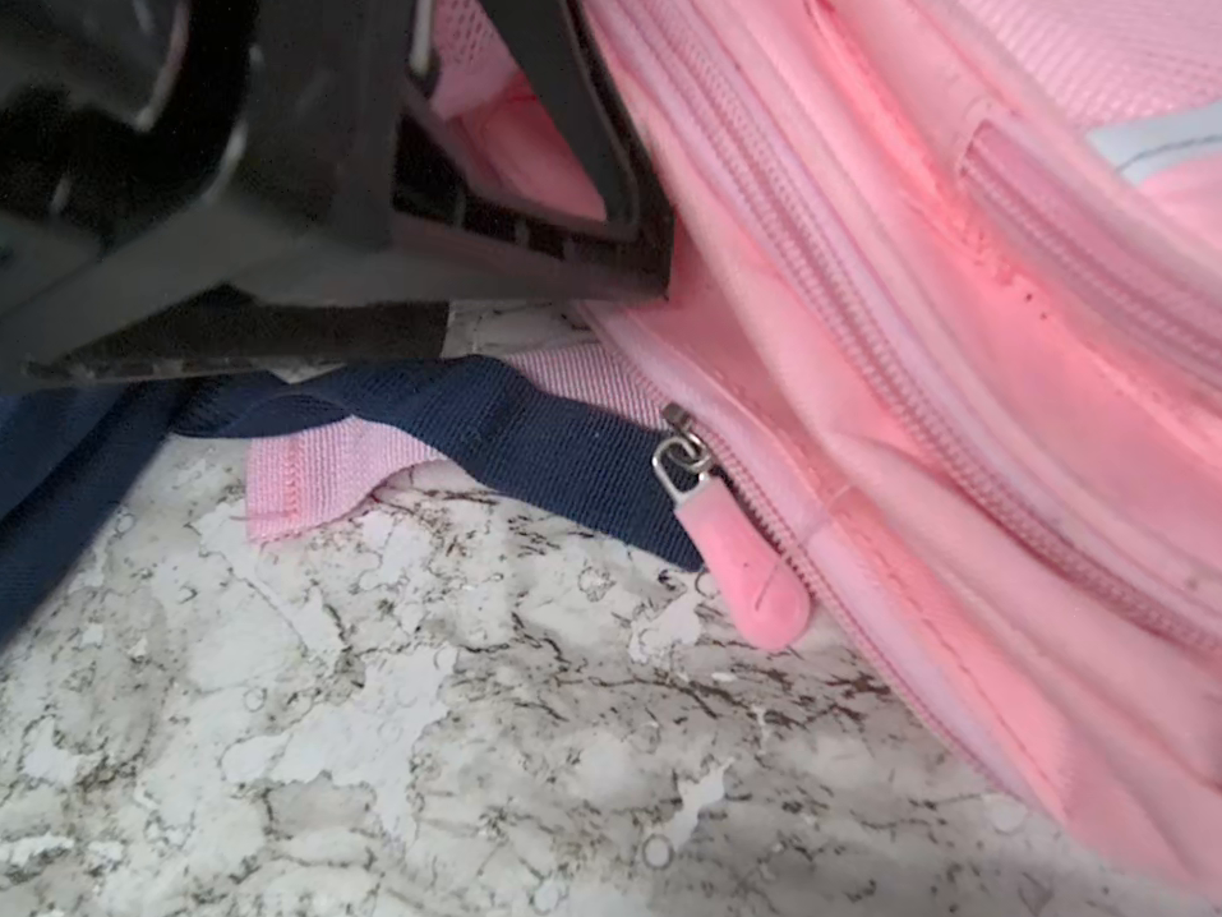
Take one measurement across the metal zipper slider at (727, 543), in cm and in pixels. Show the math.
True size ~ 4.2 cm
Edges: (659, 443), (794, 640)
Size in pixels = sqrt((794 - 659)**2 + (640 - 443)**2) = 239 px
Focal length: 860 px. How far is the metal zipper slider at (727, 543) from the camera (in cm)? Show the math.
Depth = focal length * true size / size in pixels = 860 * 4.2 / 239 = 15.1 cm
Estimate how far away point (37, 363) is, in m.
0.109
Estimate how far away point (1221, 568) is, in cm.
9.6
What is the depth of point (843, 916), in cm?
13.7
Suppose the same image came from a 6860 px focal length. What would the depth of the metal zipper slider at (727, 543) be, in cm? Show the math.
Depth = focal length * true size / size in pixels = 6860 * 4.2 / 239 = 120.6 cm
